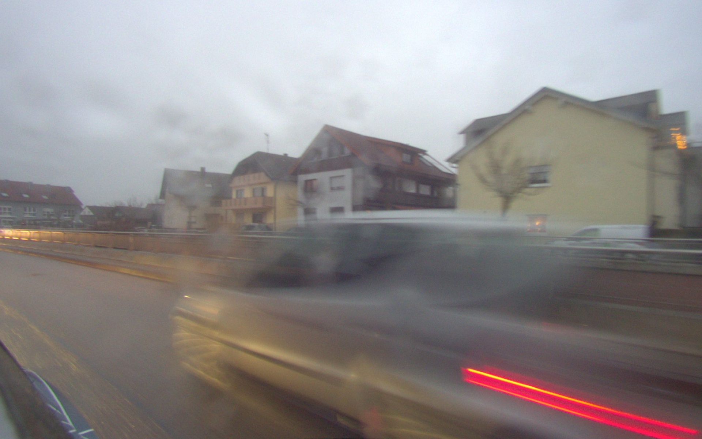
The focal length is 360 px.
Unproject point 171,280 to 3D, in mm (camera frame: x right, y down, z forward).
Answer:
(-4507, 1574, 9440)

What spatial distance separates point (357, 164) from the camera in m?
30.9

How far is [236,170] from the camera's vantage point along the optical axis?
43.5 meters

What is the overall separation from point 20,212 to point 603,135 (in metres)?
103

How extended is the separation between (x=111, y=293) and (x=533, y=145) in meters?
22.0

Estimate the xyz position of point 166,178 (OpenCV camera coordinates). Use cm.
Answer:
(-3075, -659, 6258)

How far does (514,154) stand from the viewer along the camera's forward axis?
22.4m

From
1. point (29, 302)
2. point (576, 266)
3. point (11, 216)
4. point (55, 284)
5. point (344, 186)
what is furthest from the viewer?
point (11, 216)

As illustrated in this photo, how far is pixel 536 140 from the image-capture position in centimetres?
2156

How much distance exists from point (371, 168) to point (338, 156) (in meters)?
4.63

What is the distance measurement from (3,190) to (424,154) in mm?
92829

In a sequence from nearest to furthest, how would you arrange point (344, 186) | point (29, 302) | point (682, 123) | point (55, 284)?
point (29, 302) → point (55, 284) → point (682, 123) → point (344, 186)

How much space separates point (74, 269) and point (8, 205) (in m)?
88.4

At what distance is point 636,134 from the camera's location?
1849 centimetres

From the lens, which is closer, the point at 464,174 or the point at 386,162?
the point at 464,174

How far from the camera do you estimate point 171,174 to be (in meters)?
64.2

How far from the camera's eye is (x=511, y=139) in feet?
74.0

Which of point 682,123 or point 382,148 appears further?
point 382,148

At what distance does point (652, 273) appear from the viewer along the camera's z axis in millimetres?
1610

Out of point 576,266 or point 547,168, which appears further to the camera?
point 547,168

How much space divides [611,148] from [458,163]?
27.2ft

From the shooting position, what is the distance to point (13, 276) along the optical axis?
11491mm

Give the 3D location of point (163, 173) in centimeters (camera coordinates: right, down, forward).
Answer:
(-3191, -761, 6403)
